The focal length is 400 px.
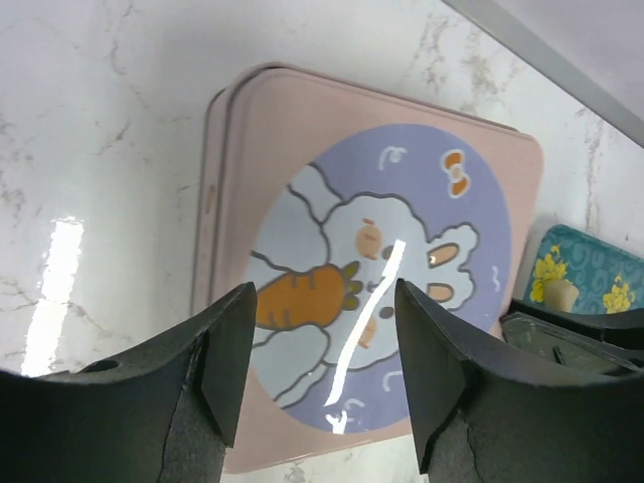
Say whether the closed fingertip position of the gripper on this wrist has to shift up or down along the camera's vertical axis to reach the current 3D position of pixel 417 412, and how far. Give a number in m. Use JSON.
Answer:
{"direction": "down", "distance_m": 0.031}

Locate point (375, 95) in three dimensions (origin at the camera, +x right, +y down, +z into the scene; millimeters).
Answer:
(22, -67, 179)

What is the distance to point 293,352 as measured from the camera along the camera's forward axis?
0.182 m

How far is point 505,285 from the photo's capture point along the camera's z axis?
0.238 m

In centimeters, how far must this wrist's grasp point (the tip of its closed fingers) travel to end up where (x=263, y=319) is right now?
3.9

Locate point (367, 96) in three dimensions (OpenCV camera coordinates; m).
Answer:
(0.018, -0.066, 0.177)

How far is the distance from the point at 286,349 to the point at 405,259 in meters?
0.074

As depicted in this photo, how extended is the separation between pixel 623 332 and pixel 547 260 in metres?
0.099

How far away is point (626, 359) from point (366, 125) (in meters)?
0.210

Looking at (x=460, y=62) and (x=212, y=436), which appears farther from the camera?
(x=460, y=62)

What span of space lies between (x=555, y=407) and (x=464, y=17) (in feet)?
0.985

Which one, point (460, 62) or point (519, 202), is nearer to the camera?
point (519, 202)

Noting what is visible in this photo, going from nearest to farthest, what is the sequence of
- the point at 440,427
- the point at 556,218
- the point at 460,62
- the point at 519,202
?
1. the point at 440,427
2. the point at 519,202
3. the point at 460,62
4. the point at 556,218

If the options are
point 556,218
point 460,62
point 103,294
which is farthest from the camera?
point 556,218

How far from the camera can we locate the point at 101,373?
67mm

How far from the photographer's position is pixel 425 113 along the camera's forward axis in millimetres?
190

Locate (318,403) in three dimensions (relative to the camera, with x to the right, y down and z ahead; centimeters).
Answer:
(-0.5, 7.8, 19.3)

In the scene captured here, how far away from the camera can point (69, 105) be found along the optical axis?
17.8 cm

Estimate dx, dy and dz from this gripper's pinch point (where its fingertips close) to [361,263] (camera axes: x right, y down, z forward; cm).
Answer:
(1.8, -0.9, 4.2)

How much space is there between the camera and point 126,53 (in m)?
0.185

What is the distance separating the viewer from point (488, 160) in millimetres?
211

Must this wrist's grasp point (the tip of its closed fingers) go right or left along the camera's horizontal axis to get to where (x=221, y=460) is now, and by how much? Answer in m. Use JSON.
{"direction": "left", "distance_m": 0.027}

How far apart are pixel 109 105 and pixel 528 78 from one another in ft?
0.979

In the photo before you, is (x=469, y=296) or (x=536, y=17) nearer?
(x=469, y=296)

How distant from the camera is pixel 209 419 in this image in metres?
0.093

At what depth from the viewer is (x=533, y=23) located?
31.3 cm

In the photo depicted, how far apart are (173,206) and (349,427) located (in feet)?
0.484
